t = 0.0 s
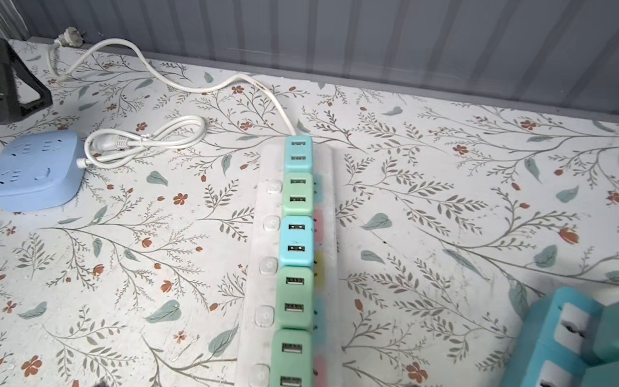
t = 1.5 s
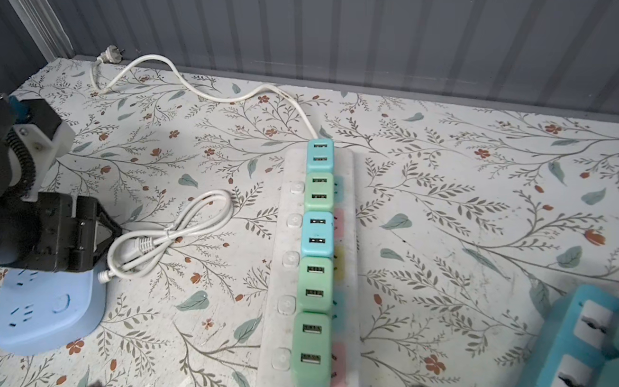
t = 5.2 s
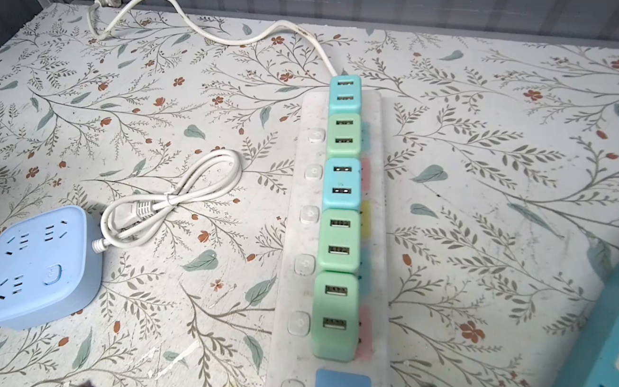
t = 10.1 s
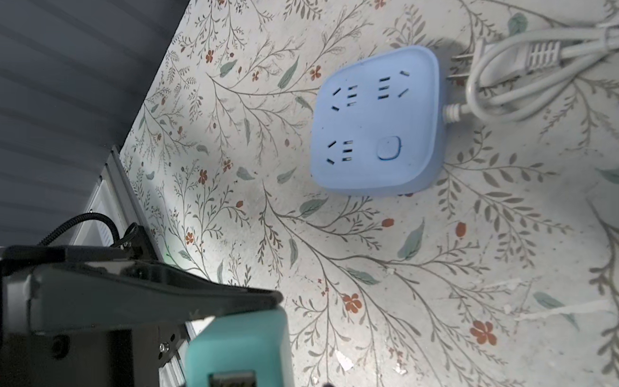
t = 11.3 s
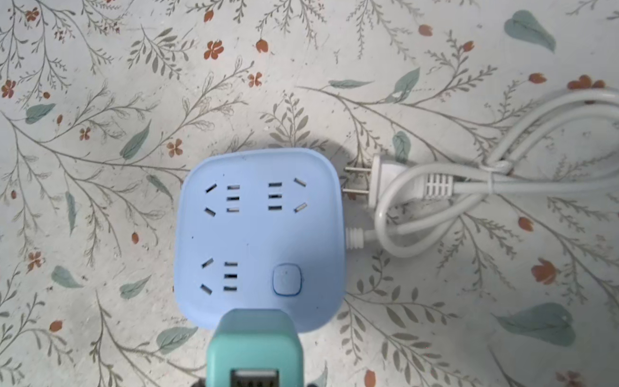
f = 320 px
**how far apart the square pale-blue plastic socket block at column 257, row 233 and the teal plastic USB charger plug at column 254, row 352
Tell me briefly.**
Around 10.1 cm, point to point.

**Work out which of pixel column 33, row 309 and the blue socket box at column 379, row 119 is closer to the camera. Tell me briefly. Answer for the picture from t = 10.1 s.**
Going with pixel column 33, row 309.

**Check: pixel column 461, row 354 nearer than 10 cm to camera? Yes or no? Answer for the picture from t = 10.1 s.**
No.

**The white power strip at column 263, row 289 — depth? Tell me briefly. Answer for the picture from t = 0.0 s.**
Roughly 25.9 cm.

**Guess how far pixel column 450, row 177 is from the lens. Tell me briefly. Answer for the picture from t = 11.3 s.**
19.6 cm, roughly.

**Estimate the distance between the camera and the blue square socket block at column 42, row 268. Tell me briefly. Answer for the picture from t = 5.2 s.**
It's roughly 24.6 cm from the lens.

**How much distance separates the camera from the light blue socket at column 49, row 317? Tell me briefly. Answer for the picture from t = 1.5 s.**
25.5 cm or so.

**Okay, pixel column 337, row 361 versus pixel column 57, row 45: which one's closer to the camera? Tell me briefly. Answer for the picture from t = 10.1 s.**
Pixel column 337, row 361.

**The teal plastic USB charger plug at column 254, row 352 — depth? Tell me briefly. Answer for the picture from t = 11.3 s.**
7.9 cm, roughly.

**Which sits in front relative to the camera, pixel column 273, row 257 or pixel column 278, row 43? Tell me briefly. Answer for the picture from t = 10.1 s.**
Closer: pixel column 273, row 257

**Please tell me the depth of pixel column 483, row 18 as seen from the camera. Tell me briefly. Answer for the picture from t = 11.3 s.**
About 23.2 cm.

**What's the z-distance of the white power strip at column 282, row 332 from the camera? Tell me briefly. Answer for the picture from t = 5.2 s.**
About 21.5 cm.

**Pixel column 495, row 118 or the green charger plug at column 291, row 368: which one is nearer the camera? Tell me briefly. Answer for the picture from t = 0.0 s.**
The green charger plug at column 291, row 368, I think.

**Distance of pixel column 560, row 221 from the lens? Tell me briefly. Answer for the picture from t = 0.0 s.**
I'd say 35.6 cm.

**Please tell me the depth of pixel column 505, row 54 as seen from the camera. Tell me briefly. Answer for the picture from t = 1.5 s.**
Approximately 47.0 cm.

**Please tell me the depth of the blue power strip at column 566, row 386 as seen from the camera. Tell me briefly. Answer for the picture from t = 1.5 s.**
Roughly 24.0 cm from the viewpoint.

